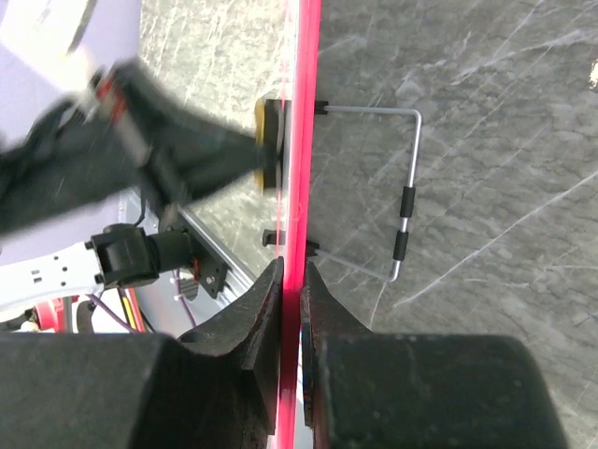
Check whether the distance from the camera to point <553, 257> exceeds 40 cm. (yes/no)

No

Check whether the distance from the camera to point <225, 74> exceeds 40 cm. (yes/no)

Yes

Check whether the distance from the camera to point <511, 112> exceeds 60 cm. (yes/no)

No

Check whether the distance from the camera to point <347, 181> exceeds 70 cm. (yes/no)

No

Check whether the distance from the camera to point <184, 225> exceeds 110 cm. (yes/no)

No

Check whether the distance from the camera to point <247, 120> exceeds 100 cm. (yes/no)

No

